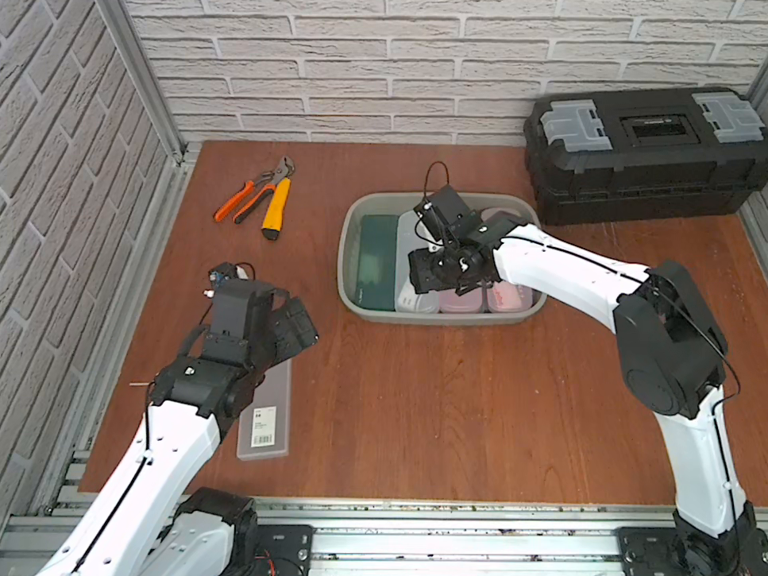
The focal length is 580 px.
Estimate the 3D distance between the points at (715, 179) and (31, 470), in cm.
117.6
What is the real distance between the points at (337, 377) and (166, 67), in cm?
67.9
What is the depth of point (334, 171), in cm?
120.3
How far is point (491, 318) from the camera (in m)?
0.949
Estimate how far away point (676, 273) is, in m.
0.564
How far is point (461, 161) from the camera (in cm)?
122.1
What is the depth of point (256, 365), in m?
0.646
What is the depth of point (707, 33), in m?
1.055
